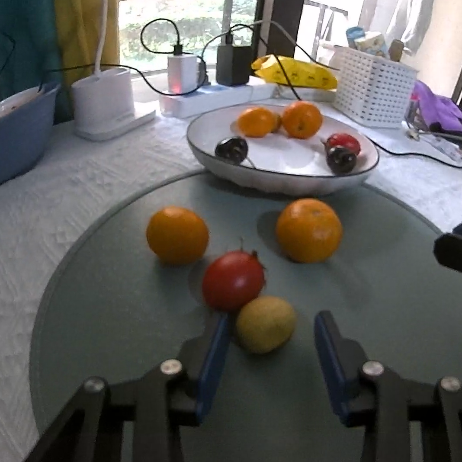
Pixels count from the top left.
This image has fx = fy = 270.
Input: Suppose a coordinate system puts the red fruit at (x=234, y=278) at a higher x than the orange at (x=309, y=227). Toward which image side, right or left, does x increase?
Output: left
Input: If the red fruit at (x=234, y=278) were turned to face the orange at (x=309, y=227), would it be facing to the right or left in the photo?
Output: right
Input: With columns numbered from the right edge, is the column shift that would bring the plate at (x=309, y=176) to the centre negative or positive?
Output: positive
